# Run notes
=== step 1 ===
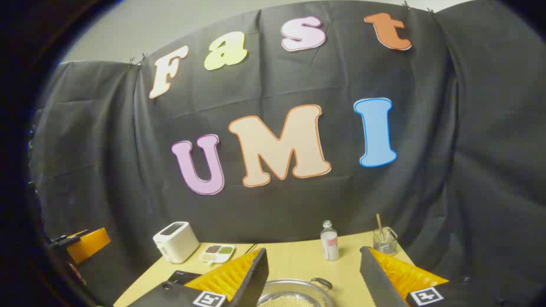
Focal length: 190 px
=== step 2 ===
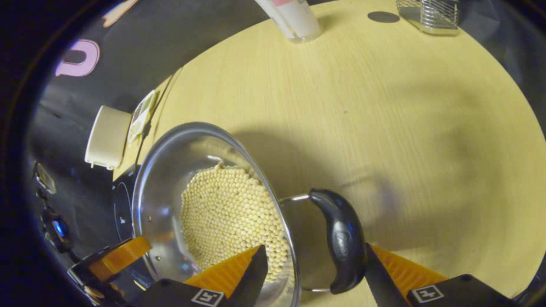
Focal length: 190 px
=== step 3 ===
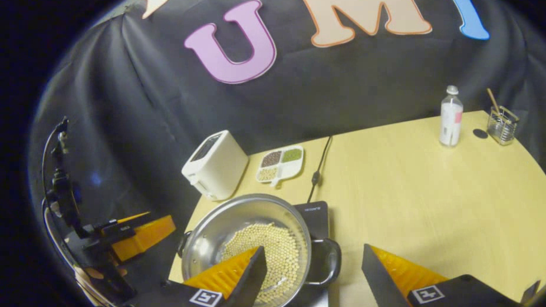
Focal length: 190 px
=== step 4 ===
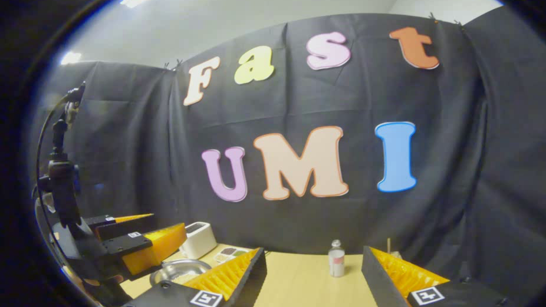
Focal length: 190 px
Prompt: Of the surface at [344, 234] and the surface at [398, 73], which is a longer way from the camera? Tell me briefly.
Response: The more distant is the surface at [344, 234].

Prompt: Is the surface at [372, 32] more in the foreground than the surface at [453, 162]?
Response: No.

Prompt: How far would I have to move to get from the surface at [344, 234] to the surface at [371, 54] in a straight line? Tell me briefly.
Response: My estimate is 85.2 cm.

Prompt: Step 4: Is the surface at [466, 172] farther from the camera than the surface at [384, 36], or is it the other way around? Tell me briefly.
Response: The surface at [384, 36] is more distant.

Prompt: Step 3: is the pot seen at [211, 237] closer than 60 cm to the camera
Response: Yes.

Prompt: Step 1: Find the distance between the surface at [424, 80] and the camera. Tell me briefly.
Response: Looks like 58.4 cm.

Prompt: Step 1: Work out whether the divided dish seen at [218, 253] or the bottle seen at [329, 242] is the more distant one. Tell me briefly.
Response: That would be the divided dish.

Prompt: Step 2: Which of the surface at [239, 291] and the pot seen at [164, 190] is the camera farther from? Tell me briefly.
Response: It would be the pot seen at [164, 190].

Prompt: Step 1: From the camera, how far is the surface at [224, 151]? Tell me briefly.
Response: It's roughly 76.1 cm from the lens.

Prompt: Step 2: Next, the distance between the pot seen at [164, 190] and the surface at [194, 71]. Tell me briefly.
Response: Approximately 32.2 cm.

